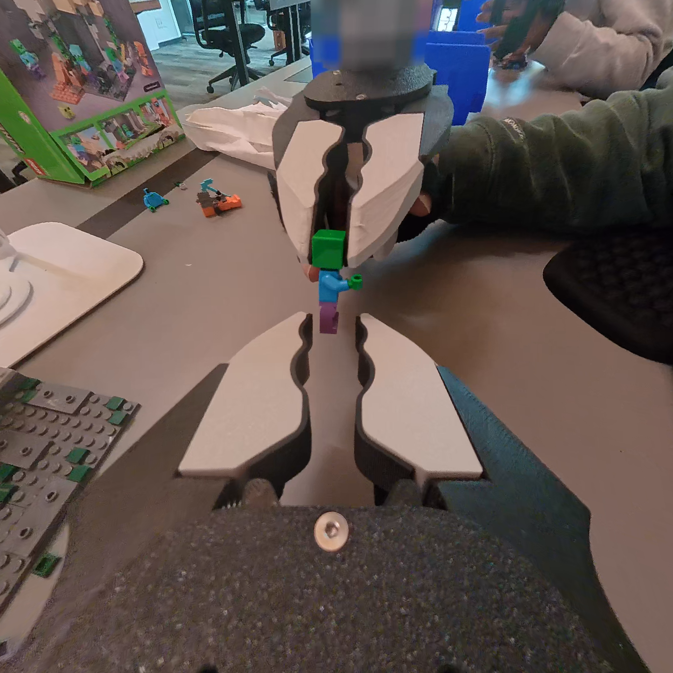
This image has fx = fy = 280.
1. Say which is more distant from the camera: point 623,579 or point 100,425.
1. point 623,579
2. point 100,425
2. point 100,425
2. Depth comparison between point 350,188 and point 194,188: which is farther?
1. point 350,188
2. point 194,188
2. point 194,188
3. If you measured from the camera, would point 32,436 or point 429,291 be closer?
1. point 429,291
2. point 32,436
2. point 32,436
